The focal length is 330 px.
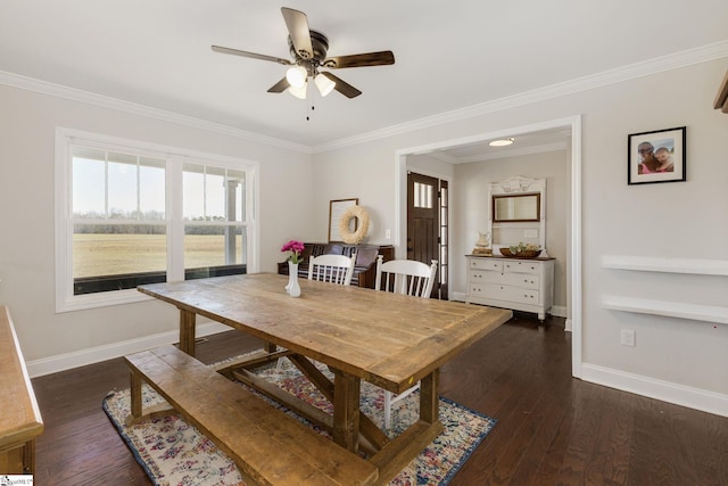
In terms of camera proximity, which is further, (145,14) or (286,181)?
(286,181)

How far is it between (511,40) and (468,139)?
1249 mm

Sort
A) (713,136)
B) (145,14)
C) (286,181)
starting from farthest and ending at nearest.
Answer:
(286,181), (713,136), (145,14)

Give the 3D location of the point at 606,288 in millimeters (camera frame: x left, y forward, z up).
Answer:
(-1954, 2682, -366)

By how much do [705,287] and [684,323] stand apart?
295mm

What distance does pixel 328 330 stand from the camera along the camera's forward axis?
1.44m

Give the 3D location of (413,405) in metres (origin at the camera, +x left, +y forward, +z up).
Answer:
(-0.35, 2.36, -1.15)

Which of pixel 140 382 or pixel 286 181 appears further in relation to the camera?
pixel 286 181

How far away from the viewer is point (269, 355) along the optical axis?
2850 mm

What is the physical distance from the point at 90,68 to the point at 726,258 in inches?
188

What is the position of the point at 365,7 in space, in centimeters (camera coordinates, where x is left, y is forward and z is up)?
(-1, 186, 132)

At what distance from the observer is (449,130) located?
140 inches

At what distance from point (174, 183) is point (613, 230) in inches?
166

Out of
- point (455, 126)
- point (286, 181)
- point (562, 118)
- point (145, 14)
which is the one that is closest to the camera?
point (145, 14)

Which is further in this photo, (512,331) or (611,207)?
(512,331)

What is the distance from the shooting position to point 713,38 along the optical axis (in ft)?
7.07

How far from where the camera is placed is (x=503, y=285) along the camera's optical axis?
474 cm

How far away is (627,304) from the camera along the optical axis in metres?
2.58

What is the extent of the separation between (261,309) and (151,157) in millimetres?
2681

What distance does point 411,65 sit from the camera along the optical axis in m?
2.50

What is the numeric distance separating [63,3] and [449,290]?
5.44 meters

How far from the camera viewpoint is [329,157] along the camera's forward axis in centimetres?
481

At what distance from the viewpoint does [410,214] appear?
485cm
